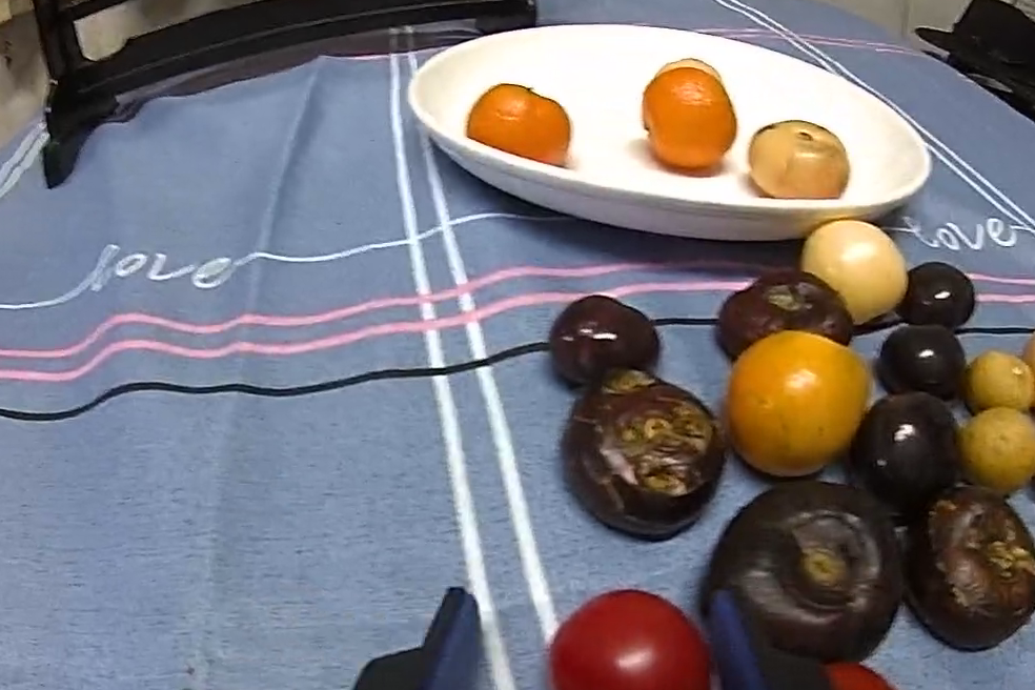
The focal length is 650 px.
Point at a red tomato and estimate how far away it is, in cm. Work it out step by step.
Pixel: (625, 664)
Edge pixels: (549, 669), (710, 669)
Apparent span = 710 − 549 = 161 px
Actual span ≈ 3.0 cm
Depth = focal length × actual span / apparent span = 650 × 3.0 / 161 = 12.1 cm
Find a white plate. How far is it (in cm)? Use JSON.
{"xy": [595, 70], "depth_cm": 34.4}
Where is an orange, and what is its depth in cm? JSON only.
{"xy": [794, 389], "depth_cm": 15.2}
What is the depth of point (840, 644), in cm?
12.1
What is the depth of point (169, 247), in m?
0.221
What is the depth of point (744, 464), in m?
0.171
